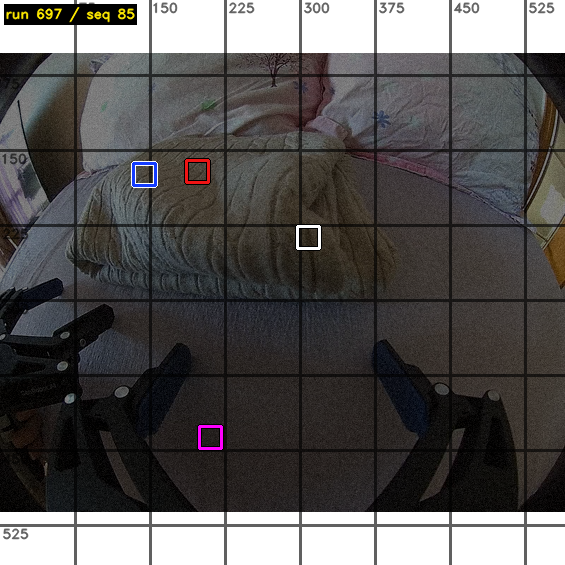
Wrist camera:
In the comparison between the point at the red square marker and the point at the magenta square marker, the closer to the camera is the point at the magenta square marker.
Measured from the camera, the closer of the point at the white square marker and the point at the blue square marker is the point at the white square marker.
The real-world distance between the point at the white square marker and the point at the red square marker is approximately 92 mm.
